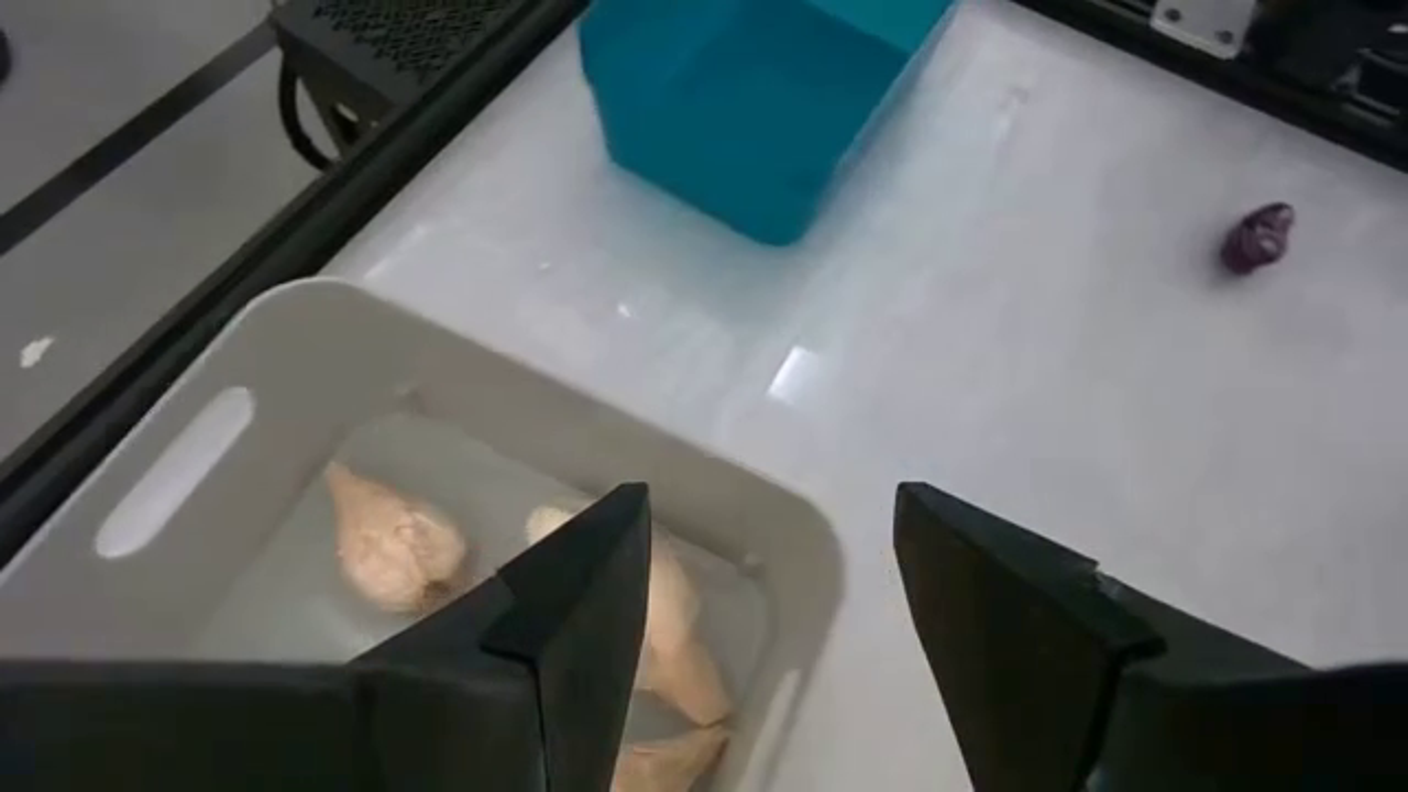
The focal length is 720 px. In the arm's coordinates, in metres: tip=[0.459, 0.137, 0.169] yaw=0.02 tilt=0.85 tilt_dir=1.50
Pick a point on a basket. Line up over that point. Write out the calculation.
Basket: pixel (199, 443)
Going straight down, the gripper lands at: (698, 664)
Offset right in the picture ~ -0.152 m
Offset up in the picture ~ 0.053 m
Picture right, in the arm's axes = (cos(yaw), sin(yaw)) = (cos(0.02), sin(0.02)) = (1.000, 0.020)
Picture up, in the arm's axes = (-sin(yaw), cos(yaw)) = (-0.020, 1.000)
Move = offset right * picture right + offset up * picture up = -0.152 * (1.000, 0.020) + 0.053 * (-0.020, 1.000) = (-0.153, 0.050) m
New position = tip + move = (0.459, 0.137) + (-0.153, 0.050) = (0.306, 0.187) m
Distance to move = sqrt((-0.153)**2 + 0.050**2) = 0.161 m
Lined up already (within 0.02 m)? 0.161 >= 0.02, so no
